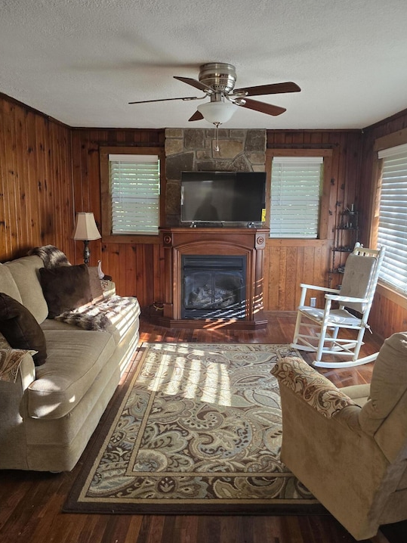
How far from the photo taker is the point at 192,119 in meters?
3.79

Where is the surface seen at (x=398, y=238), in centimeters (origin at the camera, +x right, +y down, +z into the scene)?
(201, -34, 445)

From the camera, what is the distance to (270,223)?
5.73 m

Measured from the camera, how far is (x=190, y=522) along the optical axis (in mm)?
2106

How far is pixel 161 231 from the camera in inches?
210

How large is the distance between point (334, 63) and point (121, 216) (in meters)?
3.64

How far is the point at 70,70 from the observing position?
10.2 ft

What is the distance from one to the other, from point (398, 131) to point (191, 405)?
3.39 m

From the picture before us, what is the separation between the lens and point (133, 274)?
5930 millimetres

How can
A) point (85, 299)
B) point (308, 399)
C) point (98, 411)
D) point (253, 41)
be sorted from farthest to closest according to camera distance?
point (85, 299)
point (98, 411)
point (253, 41)
point (308, 399)

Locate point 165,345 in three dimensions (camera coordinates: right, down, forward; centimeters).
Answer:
(-41, 80, 470)

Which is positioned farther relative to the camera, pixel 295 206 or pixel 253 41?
pixel 295 206

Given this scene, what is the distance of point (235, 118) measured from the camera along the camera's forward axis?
478 cm

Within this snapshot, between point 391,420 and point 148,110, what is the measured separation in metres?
3.80

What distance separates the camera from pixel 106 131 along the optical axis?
5670mm

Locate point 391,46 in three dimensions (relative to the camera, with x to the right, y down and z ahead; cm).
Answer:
(108, -129, 250)

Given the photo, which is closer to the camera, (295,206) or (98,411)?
(98,411)

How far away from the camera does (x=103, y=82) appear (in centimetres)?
339

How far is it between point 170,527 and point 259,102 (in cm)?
268

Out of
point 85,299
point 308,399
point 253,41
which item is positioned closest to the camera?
point 308,399

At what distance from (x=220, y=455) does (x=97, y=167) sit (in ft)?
13.9

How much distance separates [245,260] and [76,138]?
270cm

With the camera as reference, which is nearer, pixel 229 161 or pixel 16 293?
pixel 16 293
